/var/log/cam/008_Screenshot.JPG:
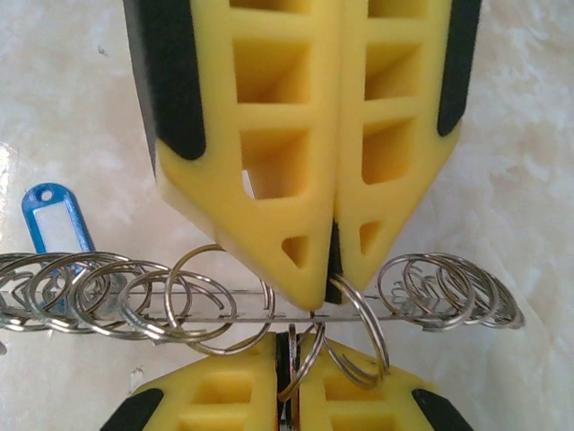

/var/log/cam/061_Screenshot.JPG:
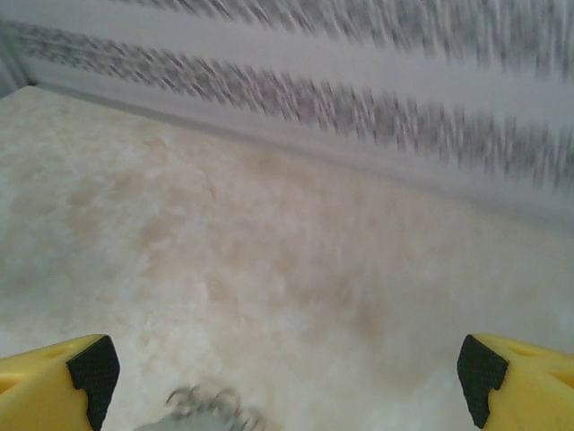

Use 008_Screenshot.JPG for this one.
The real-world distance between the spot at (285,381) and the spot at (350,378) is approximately 14 mm.
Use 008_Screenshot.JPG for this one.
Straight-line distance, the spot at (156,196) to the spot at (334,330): 121 mm.
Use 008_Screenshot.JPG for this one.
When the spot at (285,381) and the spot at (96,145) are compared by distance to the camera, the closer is the spot at (285,381).
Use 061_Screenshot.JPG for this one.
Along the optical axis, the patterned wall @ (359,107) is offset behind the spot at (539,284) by 100 mm.
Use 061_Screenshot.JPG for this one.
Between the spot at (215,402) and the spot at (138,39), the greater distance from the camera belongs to the spot at (138,39).
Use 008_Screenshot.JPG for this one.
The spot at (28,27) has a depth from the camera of 193 mm.
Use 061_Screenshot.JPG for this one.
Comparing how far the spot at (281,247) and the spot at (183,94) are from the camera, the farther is the spot at (183,94).
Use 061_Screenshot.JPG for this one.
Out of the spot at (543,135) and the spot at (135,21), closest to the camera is the spot at (543,135).
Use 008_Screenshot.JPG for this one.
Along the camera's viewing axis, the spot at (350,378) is 70 mm out.
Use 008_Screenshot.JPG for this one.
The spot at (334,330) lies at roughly 194 mm from the camera.
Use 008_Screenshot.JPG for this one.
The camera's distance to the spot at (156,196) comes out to 187 mm.
